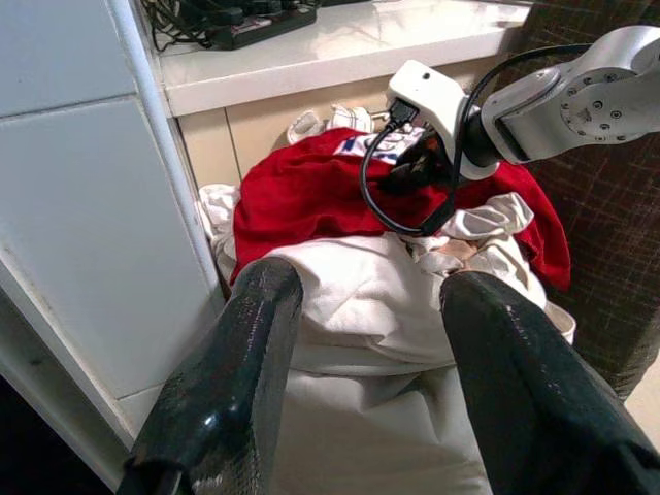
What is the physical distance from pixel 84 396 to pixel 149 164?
0.802 feet

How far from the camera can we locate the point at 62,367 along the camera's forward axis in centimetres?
35.6

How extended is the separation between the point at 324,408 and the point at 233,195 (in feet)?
0.853

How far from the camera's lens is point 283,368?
0.081 meters

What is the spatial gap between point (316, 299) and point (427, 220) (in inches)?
4.79

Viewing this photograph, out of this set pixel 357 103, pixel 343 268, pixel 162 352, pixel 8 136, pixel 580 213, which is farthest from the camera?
pixel 357 103

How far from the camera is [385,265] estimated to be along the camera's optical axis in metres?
0.340

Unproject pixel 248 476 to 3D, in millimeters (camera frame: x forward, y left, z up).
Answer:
(61, 13, -34)

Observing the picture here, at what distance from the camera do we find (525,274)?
408mm

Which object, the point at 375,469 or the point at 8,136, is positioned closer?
the point at 8,136

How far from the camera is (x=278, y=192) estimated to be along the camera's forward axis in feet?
1.438

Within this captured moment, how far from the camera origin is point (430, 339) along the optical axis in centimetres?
32.8

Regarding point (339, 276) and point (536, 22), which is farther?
point (536, 22)

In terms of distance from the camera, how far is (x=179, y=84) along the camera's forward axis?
51.0cm

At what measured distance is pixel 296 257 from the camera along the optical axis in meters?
0.322

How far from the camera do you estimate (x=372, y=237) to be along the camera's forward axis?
369mm

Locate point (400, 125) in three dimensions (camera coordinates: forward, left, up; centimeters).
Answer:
(34.2, -5.5, 10.0)

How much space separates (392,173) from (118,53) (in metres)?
0.260

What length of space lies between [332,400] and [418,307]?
10.0 centimetres

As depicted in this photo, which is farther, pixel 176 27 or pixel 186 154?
pixel 176 27

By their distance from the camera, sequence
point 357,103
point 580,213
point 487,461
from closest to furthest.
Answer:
point 487,461 → point 580,213 → point 357,103

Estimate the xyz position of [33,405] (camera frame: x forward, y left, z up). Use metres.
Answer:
(0.381, 0.274, -0.144)

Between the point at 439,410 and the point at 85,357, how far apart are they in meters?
0.306
